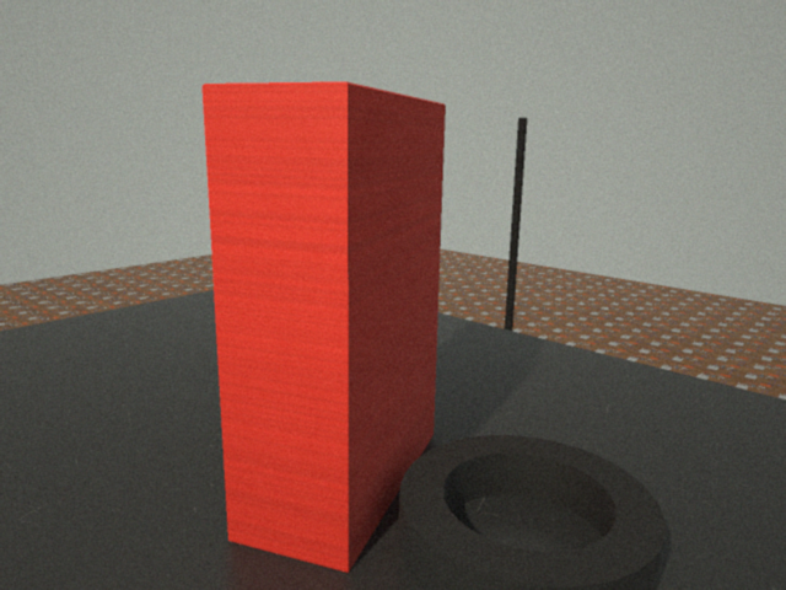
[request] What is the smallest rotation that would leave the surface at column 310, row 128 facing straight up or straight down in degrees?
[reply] 90
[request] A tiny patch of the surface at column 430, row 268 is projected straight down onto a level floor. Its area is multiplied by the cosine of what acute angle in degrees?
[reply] 90
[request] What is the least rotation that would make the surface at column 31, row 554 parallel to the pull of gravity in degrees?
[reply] 90
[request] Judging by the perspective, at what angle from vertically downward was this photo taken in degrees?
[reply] 75
